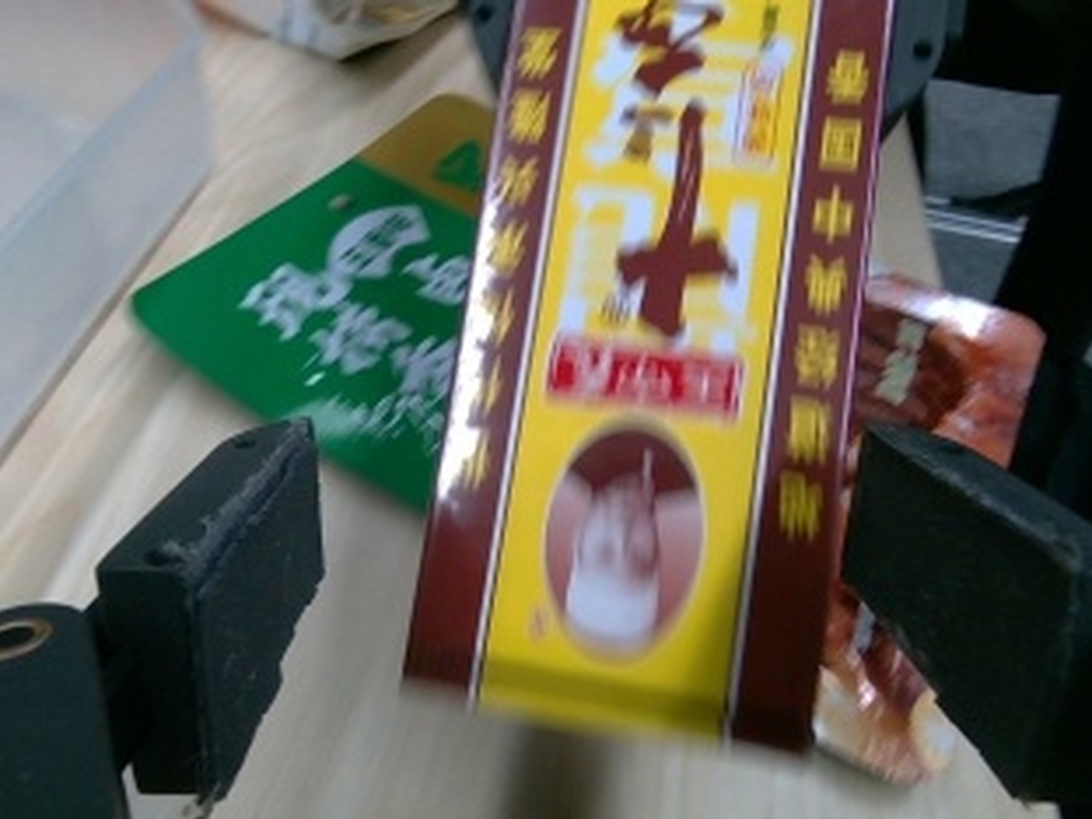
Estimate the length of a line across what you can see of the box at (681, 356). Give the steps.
Actual span ~ 5.5 cm
Edges: (467, 326), (849, 381)
Span in pixels = sqrt((849 - 467)**2 + (381 - 326)**2) = 386 px
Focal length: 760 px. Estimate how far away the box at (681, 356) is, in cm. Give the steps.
Distance from the camera = focal length * actual span / span in pixels = 760 * 5.5 / 386 = 10.8 cm
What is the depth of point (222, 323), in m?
0.21
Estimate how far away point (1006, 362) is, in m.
0.23
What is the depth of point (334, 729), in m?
0.16
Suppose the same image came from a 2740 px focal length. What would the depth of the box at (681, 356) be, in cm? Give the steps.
Distance from the camera = focal length * actual span / span in pixels = 2740 * 5.5 / 386 = 39.0 cm
